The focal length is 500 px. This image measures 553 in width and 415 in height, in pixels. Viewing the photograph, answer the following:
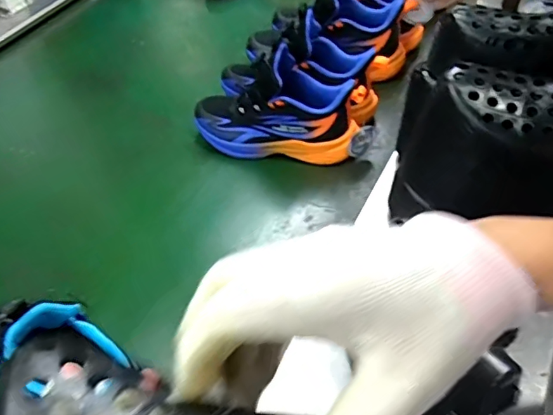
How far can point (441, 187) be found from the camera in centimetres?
53.5

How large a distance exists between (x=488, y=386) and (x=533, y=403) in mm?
152

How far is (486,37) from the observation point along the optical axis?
500 millimetres

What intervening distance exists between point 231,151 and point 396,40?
0.33 m

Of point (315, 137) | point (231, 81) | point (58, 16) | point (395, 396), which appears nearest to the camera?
point (395, 396)

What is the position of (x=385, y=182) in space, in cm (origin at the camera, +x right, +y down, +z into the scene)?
(14.3, -3.3, 66.5)

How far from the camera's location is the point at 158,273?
644 millimetres

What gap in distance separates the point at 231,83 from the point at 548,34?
0.46 meters

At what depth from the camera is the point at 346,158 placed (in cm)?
72.0

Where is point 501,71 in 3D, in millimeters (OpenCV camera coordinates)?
(215, -130, 483)

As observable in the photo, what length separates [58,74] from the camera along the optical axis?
3.872ft

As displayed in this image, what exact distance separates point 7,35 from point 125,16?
0.28 meters

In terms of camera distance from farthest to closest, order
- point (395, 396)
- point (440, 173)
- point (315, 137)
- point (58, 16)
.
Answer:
point (58, 16)
point (315, 137)
point (440, 173)
point (395, 396)

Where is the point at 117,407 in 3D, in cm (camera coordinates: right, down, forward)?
(-6.2, 7.7, 19.5)

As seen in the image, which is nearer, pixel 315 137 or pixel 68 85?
pixel 315 137

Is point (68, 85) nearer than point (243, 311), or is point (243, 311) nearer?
point (243, 311)

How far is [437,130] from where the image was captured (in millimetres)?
509

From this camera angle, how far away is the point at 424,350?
0.603ft

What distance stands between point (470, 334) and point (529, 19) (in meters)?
0.42

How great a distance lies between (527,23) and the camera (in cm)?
49.0

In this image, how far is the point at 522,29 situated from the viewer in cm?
49.2

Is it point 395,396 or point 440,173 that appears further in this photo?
point 440,173

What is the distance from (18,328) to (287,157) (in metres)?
0.43
